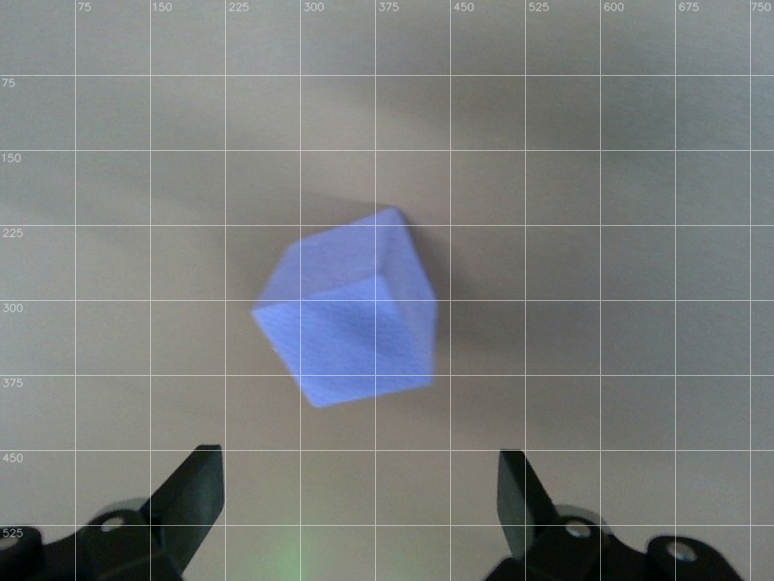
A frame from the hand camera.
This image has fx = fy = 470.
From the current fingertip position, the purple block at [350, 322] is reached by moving 6 millimeters left, 49 millimeters up and 31 millimeters forward.
